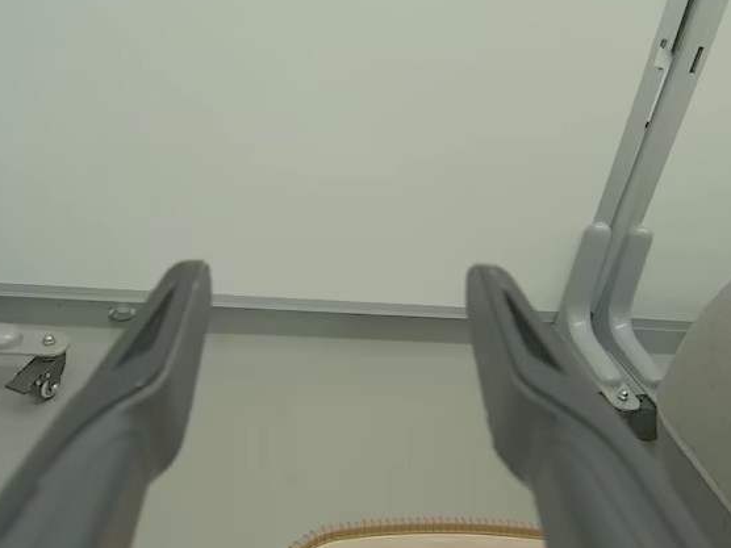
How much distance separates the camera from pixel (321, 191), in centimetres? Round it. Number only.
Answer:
85
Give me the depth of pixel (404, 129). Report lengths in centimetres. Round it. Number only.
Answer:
83
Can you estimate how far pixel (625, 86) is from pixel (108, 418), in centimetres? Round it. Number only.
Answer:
90
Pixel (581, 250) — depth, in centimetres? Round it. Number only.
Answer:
96
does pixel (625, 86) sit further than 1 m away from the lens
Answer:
No
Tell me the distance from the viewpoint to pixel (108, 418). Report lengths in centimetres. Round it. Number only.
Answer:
8
